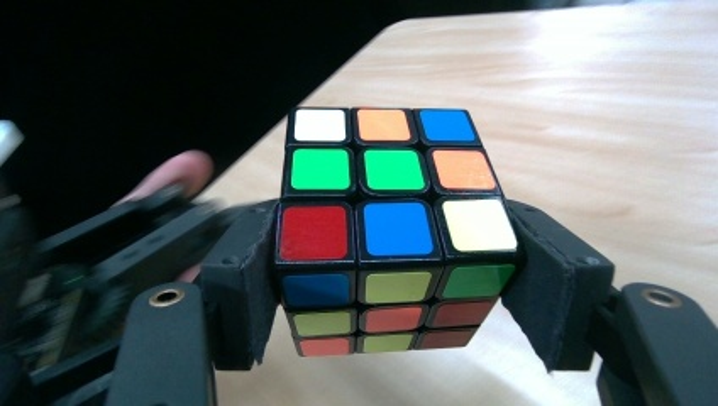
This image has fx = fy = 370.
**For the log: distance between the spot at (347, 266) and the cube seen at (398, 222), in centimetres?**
1.6 cm

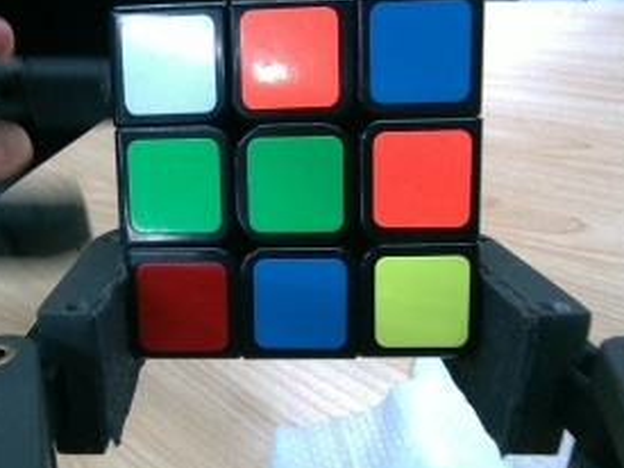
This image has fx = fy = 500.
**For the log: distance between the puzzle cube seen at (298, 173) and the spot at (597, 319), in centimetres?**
18.8 cm

